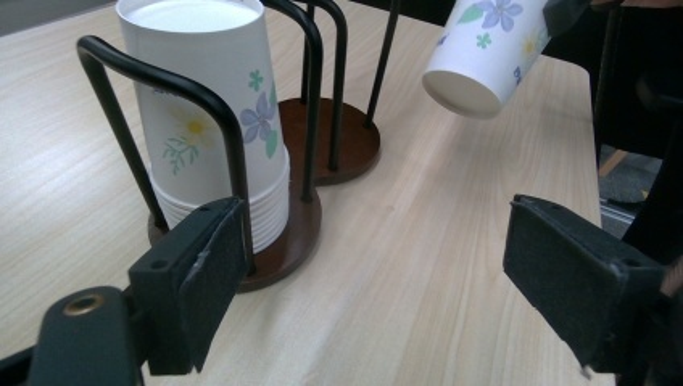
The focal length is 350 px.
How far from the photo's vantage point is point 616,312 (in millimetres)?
62

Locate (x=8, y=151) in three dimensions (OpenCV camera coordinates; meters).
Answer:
(-0.243, -0.030, 0.253)

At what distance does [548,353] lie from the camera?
0.19 metres

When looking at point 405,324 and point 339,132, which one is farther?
point 339,132

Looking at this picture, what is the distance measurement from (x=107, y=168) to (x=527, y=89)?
434 millimetres

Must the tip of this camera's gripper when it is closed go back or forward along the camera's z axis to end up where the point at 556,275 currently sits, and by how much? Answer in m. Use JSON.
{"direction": "back", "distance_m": 0.038}

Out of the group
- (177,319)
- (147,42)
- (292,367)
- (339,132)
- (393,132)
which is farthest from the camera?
(393,132)

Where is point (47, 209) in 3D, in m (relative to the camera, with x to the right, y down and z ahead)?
(-0.189, 0.011, 0.222)

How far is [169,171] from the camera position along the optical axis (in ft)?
0.51

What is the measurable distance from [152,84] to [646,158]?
1.96 meters

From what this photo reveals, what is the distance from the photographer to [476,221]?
256 millimetres

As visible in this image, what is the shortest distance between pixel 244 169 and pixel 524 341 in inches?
7.05

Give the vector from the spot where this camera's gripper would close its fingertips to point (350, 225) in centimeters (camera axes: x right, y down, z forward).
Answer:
(-0.4, 1.5, 12.7)

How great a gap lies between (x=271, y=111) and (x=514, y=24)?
14.7 centimetres

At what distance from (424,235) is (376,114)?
0.15 meters

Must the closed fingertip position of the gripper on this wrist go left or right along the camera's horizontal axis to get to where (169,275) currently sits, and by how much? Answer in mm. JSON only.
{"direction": "left", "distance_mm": 40}

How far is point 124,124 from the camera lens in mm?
152

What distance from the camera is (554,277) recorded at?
7.6cm

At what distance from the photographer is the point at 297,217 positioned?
225mm

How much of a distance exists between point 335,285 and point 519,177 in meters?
0.19

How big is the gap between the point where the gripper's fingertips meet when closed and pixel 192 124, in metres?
0.08

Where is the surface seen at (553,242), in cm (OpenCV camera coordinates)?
(4.6, 1.1, 7.6)

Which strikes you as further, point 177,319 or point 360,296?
point 360,296

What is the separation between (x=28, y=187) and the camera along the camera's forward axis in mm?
232

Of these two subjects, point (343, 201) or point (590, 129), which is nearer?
point (343, 201)

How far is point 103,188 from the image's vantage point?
0.783ft

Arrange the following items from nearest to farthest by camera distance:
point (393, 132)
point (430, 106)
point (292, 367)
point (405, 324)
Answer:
point (292, 367) → point (405, 324) → point (393, 132) → point (430, 106)
